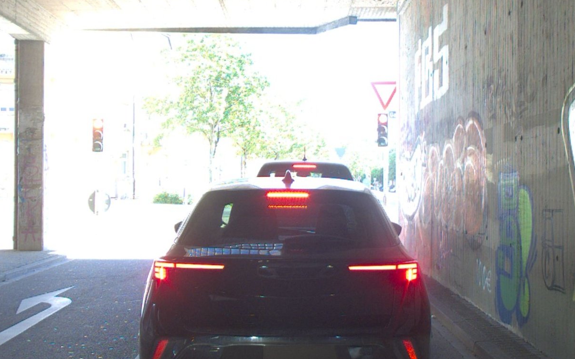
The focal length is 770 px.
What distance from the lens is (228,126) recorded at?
195ft

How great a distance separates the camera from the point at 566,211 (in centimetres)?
617

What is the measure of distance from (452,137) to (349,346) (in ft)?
21.7

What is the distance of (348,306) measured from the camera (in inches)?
166

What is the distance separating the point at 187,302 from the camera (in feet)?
14.1

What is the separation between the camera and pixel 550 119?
6.59 metres

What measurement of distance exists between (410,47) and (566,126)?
8.43m

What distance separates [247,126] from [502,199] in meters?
53.1

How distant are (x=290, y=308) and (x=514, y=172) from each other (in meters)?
4.04

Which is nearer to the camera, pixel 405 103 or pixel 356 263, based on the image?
pixel 356 263

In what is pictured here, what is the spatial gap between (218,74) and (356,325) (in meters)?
52.4

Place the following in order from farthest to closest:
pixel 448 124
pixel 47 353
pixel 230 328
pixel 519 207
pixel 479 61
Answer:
pixel 448 124, pixel 479 61, pixel 519 207, pixel 47 353, pixel 230 328

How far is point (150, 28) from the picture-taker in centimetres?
1756

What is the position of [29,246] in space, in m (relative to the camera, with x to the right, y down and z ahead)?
(-5.10, 1.26, 15.52)

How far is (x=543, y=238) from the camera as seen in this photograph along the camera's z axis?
6.74 meters

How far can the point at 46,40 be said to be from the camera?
614 inches

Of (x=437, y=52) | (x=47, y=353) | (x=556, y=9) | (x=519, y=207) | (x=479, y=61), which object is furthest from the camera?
(x=437, y=52)

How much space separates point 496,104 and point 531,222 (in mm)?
1764

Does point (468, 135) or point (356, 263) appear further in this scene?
point (468, 135)

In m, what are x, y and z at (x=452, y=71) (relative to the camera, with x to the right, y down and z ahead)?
(2.28, -1.42, 10.55)

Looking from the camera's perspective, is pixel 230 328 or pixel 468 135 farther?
pixel 468 135

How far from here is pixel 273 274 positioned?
4342 millimetres

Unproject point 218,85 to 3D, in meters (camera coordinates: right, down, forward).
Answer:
(-4.82, -6.31, 54.61)
